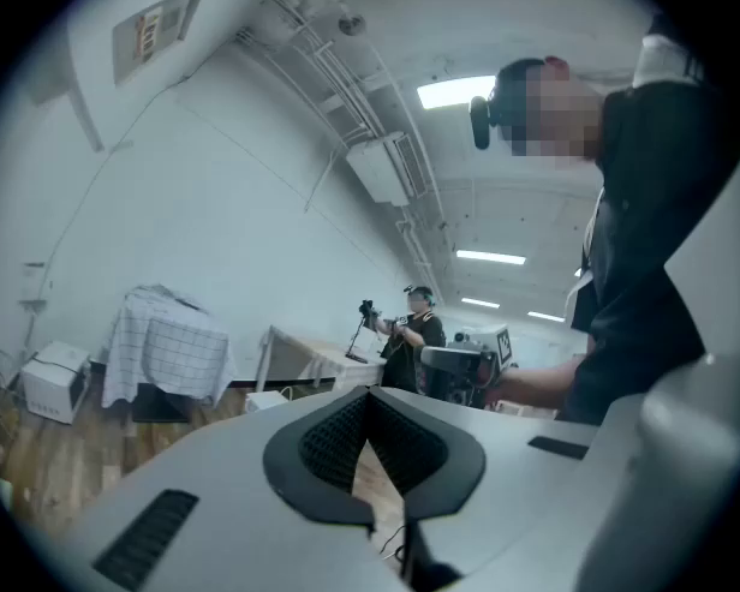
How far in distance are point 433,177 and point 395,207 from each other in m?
1.31

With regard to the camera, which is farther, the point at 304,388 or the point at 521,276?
the point at 521,276

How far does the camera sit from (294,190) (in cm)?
170.0

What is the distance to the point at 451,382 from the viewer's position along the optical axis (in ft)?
0.88

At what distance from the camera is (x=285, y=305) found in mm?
1913

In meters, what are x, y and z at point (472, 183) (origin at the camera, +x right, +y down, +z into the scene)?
(1.599, -1.747, 2.344)

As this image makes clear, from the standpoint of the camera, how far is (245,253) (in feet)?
4.74

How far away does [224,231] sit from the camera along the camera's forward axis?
4.059ft

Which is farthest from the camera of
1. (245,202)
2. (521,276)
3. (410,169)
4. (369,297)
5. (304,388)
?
(521,276)

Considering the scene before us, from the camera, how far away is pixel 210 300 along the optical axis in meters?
1.25

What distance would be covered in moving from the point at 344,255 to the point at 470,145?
2281 millimetres

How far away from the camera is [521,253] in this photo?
11.066ft

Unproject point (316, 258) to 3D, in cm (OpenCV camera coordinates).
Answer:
(-66.0, -46.3, 216.2)

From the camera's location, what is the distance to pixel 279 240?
170.6cm

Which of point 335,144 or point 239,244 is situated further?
point 335,144

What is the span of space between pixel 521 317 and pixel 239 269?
757.3 cm

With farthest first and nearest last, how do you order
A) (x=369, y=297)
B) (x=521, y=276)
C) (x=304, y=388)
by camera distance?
(x=521, y=276), (x=369, y=297), (x=304, y=388)

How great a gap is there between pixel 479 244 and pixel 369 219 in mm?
2696

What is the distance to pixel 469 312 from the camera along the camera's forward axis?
6.18m

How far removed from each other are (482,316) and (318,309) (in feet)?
19.60

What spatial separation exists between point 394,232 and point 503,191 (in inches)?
84.44

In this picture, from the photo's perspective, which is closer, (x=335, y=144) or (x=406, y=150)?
(x=406, y=150)

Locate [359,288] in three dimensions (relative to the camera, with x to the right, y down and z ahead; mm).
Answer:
(-172, -122, 3039)
